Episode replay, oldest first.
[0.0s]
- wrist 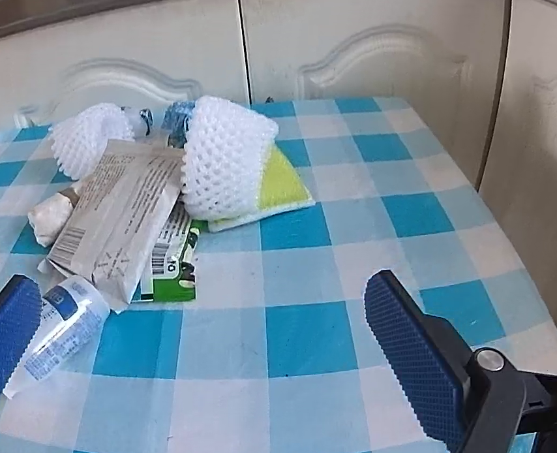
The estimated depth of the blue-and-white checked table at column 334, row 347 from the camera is 25 cm.
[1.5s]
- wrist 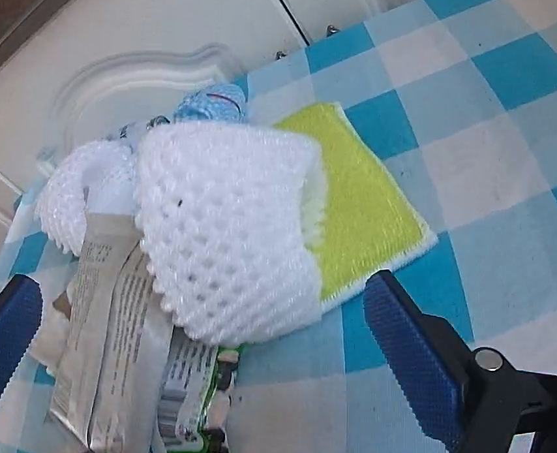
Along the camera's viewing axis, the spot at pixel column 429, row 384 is 8 cm out.
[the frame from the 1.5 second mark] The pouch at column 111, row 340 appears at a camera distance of 17 cm.
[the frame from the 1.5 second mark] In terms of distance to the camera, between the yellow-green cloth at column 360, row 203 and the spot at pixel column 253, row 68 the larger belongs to the spot at pixel column 253, row 68.
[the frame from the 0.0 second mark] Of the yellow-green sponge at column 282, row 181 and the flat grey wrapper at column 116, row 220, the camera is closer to the flat grey wrapper.
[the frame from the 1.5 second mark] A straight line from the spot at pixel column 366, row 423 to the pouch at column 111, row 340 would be 12 cm long.
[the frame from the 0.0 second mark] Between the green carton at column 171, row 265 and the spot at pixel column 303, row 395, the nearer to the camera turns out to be the spot at pixel column 303, row 395.
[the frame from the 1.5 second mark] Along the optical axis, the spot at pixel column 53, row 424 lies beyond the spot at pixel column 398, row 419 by 7 cm.
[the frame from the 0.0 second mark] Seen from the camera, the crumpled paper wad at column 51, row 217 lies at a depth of 30 cm.
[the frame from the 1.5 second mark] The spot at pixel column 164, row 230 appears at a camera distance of 14 cm.
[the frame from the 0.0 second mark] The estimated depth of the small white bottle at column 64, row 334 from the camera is 22 cm.
